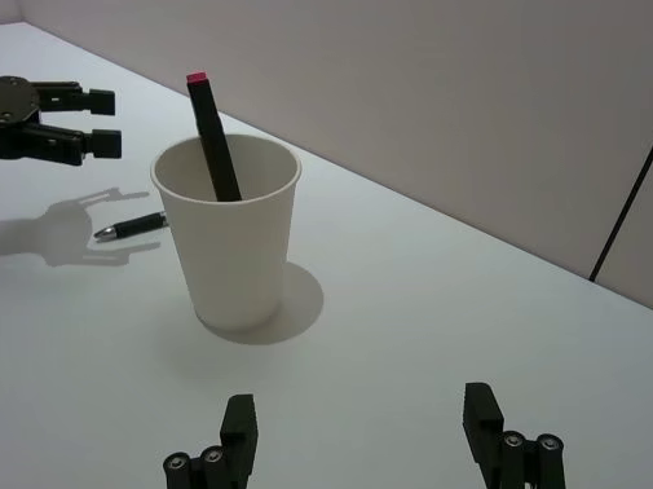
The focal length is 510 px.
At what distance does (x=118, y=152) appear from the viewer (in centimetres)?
37.2

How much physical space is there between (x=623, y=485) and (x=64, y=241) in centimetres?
45.6

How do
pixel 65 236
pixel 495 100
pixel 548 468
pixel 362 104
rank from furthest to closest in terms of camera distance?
pixel 362 104 → pixel 65 236 → pixel 495 100 → pixel 548 468

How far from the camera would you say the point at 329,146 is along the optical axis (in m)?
0.57

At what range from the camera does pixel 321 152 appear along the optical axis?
0.58m

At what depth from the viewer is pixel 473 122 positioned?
0.44 metres

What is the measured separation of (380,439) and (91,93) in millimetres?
344

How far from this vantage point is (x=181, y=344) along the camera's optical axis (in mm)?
359

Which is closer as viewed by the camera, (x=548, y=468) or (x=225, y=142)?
(x=548, y=468)

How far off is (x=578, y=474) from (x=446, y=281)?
175 millimetres

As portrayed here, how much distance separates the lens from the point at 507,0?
1.214ft

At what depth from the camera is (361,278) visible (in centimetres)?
42.3

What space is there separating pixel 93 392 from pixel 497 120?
1.193ft

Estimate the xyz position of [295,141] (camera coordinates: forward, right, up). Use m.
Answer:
(0.604, -0.036, 0.121)

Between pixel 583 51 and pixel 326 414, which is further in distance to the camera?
pixel 583 51

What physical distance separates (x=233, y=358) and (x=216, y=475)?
21.2 cm

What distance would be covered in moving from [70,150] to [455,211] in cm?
33.5

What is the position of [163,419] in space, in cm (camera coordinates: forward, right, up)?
(31.1, -9.9, -10.7)

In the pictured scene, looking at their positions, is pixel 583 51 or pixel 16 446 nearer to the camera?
pixel 16 446

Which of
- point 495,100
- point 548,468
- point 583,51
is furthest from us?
point 495,100

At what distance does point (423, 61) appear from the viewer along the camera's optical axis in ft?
1.45

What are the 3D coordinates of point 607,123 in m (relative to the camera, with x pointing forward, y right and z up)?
(0.364, 0.205, 0.089)

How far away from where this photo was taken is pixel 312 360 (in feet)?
1.16
